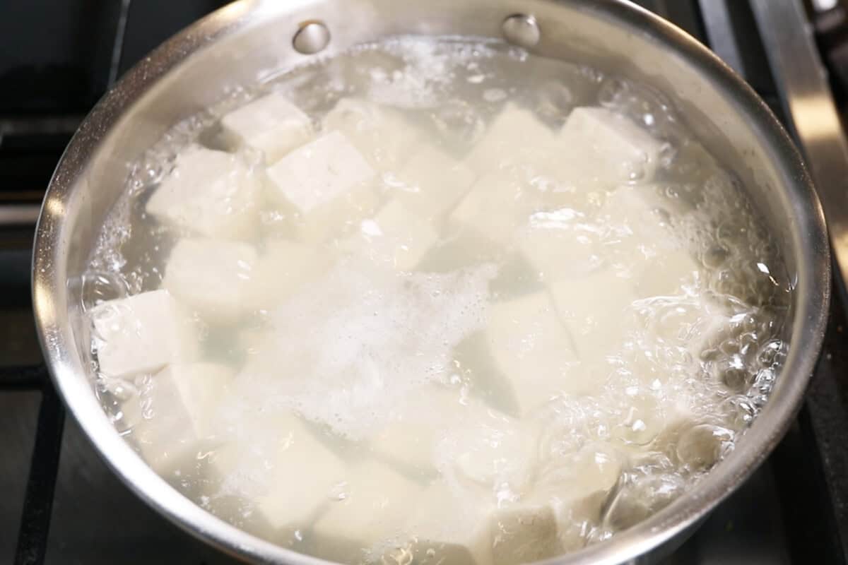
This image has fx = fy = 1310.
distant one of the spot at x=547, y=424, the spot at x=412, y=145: spot at x=412, y=145
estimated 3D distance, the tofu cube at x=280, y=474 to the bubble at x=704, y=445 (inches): 4.7
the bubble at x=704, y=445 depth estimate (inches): 14.3
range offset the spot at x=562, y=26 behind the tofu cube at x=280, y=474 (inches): 2.9
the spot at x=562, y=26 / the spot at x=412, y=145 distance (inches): 2.5
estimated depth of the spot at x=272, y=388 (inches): 15.1
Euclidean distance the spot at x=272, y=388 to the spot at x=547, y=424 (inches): 3.2
